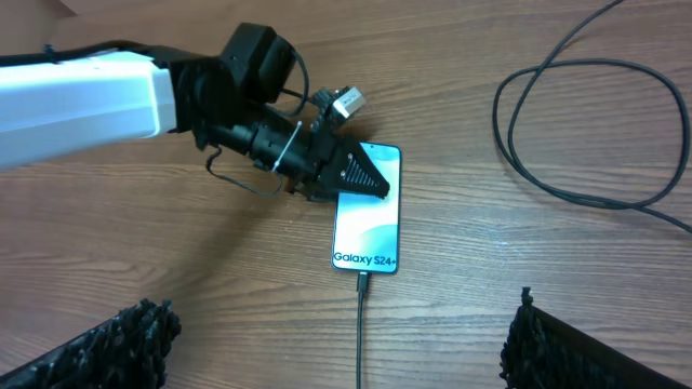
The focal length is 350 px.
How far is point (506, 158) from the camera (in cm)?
40.3
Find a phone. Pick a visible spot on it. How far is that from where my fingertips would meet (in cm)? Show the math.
Where the fingertips would meet: at (341, 321), depth ≈ 9.5 cm
Phone: at (366, 223), depth ≈ 41.8 cm
Ahead = object depth - fingertip depth = 41.8 - 9.5 = 32.3 cm
Right of the fingertips ≈ 2.8 cm
Down from the fingertips ≈ 0.1 cm
Straight-line distance = √(ahead² + right² + down²) = √(32.3² + 2.8² + 0.1²) = 32.4 cm
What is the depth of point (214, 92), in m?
0.293
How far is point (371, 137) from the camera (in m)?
0.470
